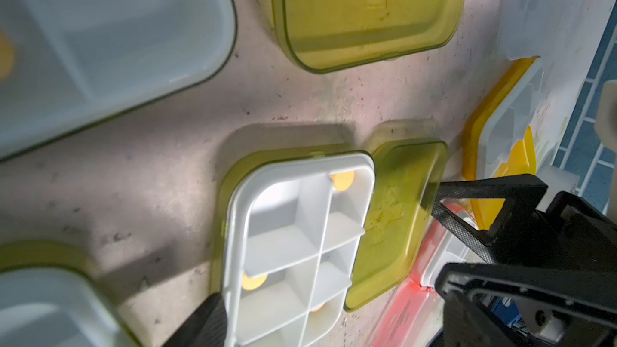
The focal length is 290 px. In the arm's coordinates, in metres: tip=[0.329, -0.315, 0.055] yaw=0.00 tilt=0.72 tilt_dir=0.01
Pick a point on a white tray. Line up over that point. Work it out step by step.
White tray: pixel (297, 248)
Spot straight below the gripper: (296, 253)
Error right in the picture ≈ 0.001 m
Error up in the picture ≈ 0.000 m
Picture right, in the arm's axes = (cos(yaw), sin(yaw)) = (cos(0.00), sin(0.00)) = (1.000, 0.000)
Picture up, in the arm's axes = (-sin(yaw), cos(yaw)) = (0.000, 1.000)
Move = error right × picture right + error up × picture up = 0.001 × (1.000, 0.000) + 0.000 × (0.000, 1.000) = (0.001, 0.000) m
New position = tip + move = (0.329, -0.315) + (0.001, 0.000) = (0.330, -0.315) m
Length of the move = √(0.001² + 0.000²) = 0.001 m
Lined up before moving (within 0.02 m)? 0.001 < 0.02, so yes
